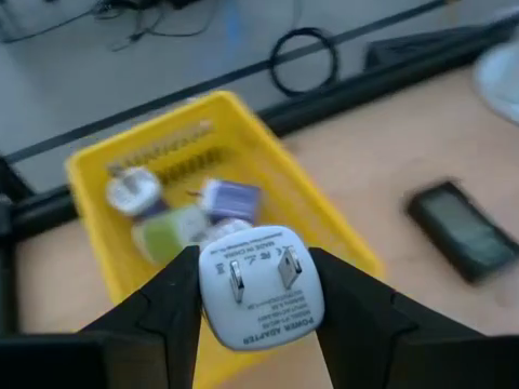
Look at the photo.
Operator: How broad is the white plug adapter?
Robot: About 1.2in.
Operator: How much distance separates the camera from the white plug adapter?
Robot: About 3.3in.
